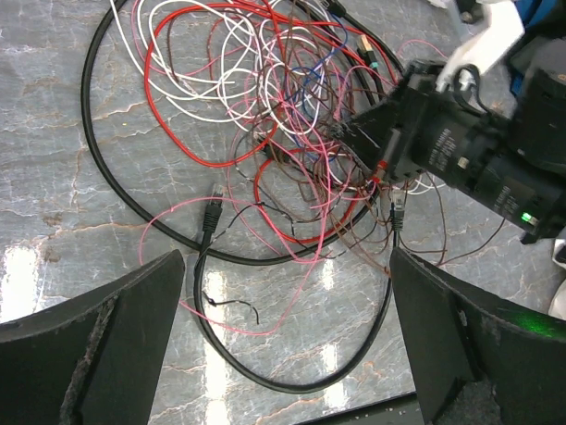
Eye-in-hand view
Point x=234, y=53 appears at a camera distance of 0.34 m.
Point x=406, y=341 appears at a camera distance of 0.13 m.
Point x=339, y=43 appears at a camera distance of 0.40 m.
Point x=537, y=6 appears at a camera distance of 0.50 m.
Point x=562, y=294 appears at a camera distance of 0.53 m.
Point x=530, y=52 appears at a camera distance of 0.54 m.
